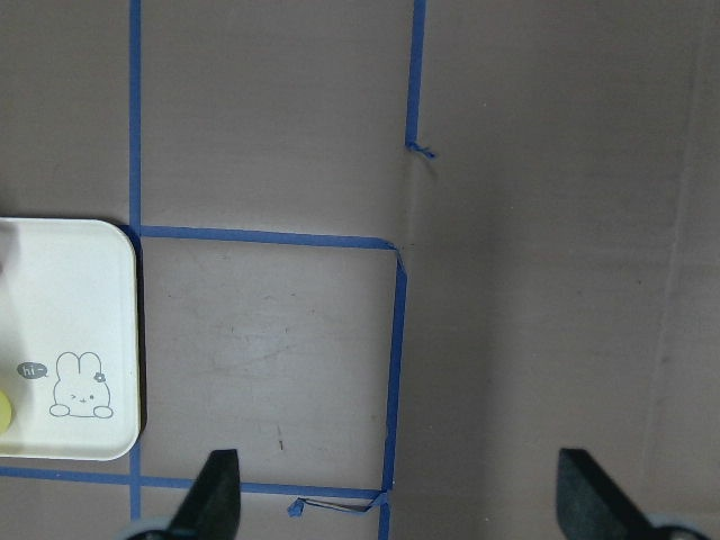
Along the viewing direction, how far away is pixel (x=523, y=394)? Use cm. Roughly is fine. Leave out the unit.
48
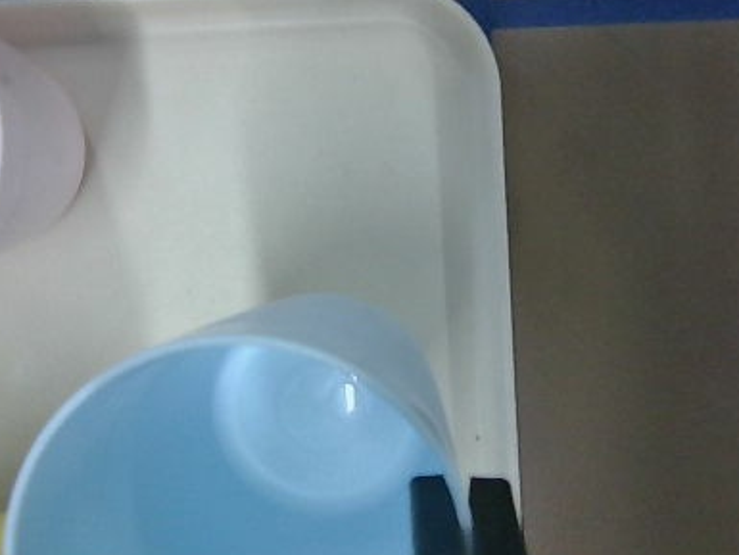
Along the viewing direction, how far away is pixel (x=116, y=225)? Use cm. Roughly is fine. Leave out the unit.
28
